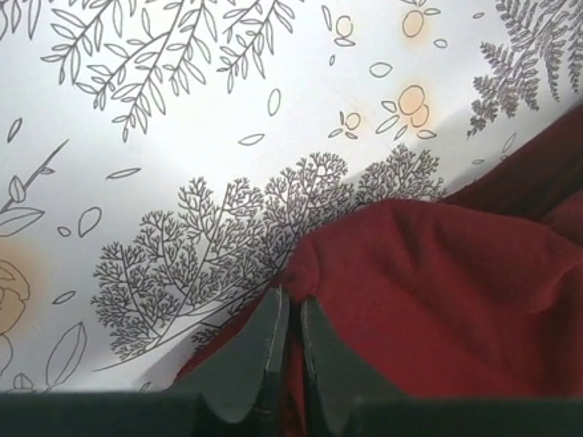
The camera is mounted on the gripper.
Prompt: Where in the image can you see any cloth?
Response: 480,303

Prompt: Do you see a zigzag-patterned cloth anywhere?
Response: no

